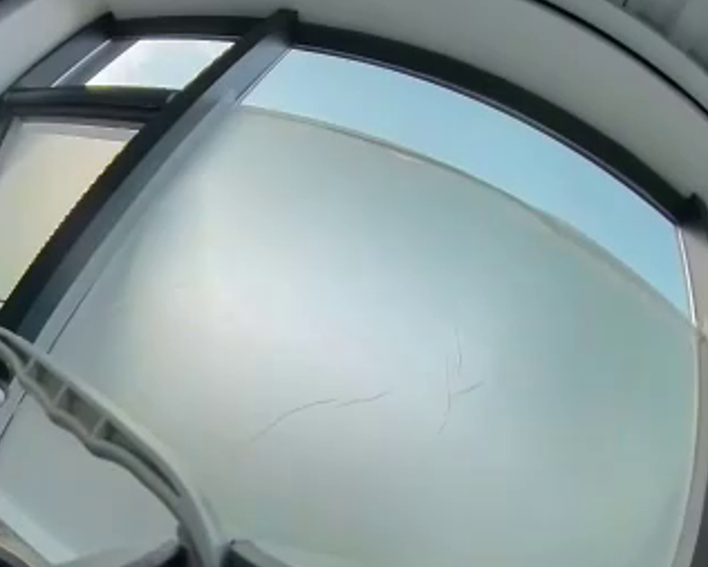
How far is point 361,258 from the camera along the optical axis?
775 millimetres

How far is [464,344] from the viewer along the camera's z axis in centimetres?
72.1

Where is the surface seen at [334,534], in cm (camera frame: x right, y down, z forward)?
(-0.2, 40.8, 47.6)

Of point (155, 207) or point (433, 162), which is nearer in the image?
point (155, 207)

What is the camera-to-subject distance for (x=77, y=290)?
0.57 metres

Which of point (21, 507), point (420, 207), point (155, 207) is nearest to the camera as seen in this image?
point (21, 507)

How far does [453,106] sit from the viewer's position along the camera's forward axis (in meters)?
1.23

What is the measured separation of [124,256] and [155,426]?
417 millimetres

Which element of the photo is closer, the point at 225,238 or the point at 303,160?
the point at 225,238

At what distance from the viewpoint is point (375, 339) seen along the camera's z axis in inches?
26.75

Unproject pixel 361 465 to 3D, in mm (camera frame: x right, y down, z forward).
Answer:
(30, 306, 548)

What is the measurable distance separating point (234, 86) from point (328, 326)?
810mm

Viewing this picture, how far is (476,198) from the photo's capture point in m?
0.96

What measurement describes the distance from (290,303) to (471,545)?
573 mm

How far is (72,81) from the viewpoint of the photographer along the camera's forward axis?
1.16m

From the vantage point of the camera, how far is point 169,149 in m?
0.77

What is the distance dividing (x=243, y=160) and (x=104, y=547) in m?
0.96

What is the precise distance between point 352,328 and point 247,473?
34.2 cm

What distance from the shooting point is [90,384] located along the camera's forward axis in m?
0.50

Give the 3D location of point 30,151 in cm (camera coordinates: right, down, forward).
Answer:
(-112.3, -60.8, 90.9)

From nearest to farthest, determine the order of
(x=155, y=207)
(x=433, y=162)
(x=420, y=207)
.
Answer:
(x=155, y=207)
(x=420, y=207)
(x=433, y=162)

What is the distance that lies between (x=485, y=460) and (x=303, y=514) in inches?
14.02

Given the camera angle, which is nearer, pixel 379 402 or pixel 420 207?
pixel 379 402
